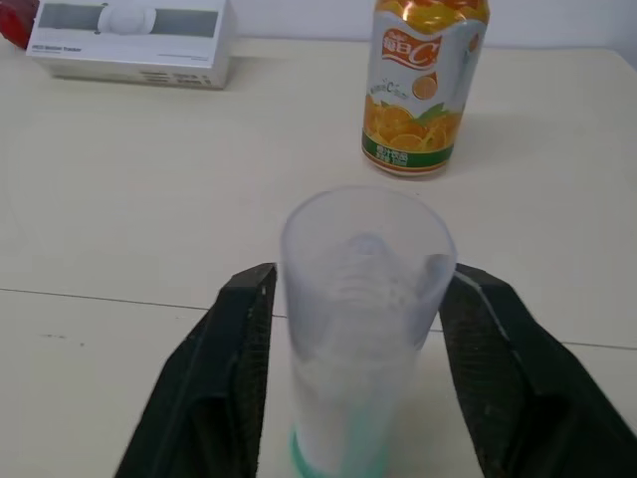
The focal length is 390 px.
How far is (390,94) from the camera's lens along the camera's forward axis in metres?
0.24

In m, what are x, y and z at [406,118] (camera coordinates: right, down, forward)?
(0.058, -0.076, 0.247)

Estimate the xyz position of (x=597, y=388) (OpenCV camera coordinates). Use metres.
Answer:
(0.044, 0.023, 0.061)

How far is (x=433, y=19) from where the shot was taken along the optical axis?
0.682ft

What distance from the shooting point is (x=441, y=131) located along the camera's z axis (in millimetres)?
255

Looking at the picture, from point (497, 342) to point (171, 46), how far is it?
395 mm

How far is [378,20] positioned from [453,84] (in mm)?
57

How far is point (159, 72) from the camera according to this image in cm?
37.0

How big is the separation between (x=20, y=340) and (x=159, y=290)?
0.07m

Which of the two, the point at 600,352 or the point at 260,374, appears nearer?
the point at 260,374

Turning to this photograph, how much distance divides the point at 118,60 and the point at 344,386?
39.8 cm

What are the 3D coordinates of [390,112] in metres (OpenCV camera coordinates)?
(0.048, -0.080, 0.248)

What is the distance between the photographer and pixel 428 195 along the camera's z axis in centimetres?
26.5

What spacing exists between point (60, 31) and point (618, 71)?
57.0 centimetres

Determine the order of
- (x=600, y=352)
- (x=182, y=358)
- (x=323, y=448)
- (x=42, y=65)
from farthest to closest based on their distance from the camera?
(x=42, y=65)
(x=600, y=352)
(x=323, y=448)
(x=182, y=358)

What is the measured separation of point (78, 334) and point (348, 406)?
0.15 meters

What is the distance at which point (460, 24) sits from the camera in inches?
8.27

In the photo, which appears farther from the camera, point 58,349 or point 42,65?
point 42,65

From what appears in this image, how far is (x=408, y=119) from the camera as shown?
24.7 cm

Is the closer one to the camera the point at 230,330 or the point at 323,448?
the point at 230,330

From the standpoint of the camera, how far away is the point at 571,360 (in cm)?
6.3

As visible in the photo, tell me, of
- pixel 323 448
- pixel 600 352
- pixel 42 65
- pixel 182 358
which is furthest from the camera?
pixel 42 65

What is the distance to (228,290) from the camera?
0.252ft
